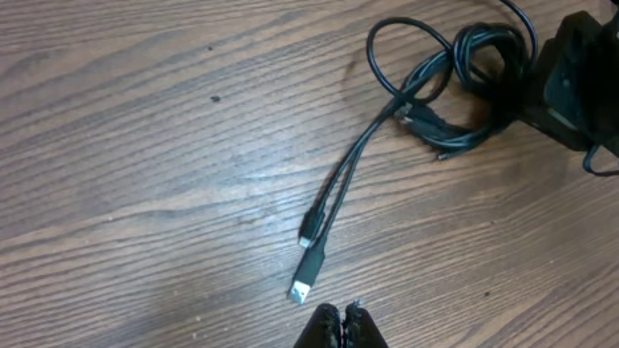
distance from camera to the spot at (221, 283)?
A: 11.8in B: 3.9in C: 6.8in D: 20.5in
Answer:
A
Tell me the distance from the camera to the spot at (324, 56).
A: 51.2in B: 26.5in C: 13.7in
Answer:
C
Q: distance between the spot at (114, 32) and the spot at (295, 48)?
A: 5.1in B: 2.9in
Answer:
A
